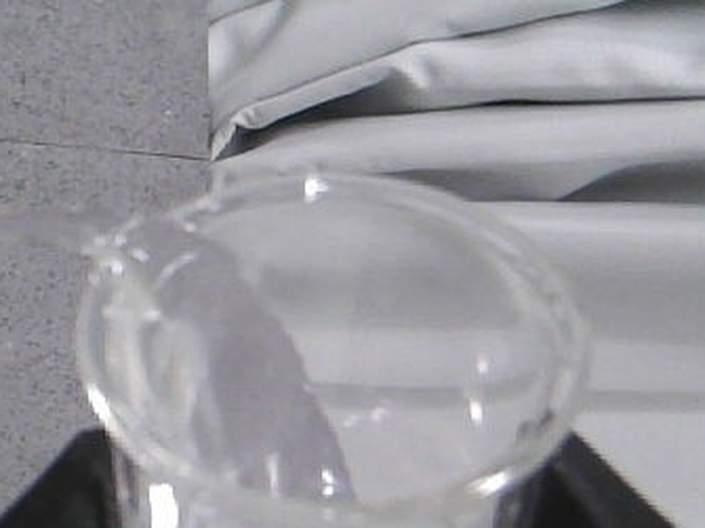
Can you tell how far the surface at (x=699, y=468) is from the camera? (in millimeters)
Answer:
Roughly 579 millimeters.
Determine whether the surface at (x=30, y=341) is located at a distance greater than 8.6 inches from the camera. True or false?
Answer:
true
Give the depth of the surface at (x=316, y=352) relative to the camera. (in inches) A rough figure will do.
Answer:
Estimated at 5 inches.
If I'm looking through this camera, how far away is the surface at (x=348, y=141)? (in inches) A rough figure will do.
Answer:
23 inches or so.
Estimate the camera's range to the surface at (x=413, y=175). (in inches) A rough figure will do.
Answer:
It's roughly 22 inches from the lens.
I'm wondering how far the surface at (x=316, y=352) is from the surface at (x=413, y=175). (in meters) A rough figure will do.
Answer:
Approximately 0.45 meters.
